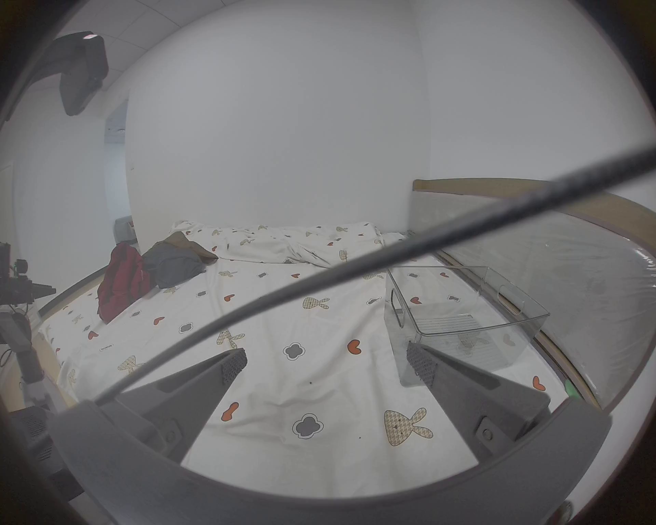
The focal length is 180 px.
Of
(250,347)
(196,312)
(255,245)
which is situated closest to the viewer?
(250,347)

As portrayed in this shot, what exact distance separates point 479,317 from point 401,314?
1.162ft

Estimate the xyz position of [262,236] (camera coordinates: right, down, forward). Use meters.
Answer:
(-0.384, -0.155, 1.004)

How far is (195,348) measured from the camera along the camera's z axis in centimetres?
34.1

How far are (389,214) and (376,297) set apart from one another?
0.961m

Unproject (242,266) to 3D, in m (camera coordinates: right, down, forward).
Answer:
(-0.415, 0.015, 0.813)

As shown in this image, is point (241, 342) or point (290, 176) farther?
point (290, 176)

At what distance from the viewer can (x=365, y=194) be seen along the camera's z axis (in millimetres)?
1255

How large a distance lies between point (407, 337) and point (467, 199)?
705mm

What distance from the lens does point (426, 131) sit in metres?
1.050

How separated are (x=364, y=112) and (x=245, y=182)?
1.035 m

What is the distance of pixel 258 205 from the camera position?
130.0cm

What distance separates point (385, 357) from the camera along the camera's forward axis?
335 mm

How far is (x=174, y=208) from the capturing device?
130.9 cm

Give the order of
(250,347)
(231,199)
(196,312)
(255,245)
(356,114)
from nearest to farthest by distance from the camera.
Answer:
(250,347), (196,312), (255,245), (356,114), (231,199)

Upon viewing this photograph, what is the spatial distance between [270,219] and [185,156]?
3.293ft

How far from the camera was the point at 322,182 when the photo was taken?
1228 mm

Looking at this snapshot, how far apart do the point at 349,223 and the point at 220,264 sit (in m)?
0.932

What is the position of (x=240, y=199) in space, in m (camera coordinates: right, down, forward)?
(-0.700, -0.510, 1.282)

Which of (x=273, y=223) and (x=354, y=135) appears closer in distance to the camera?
(x=354, y=135)

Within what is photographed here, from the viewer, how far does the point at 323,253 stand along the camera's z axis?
0.780 meters

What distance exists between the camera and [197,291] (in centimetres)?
58.9
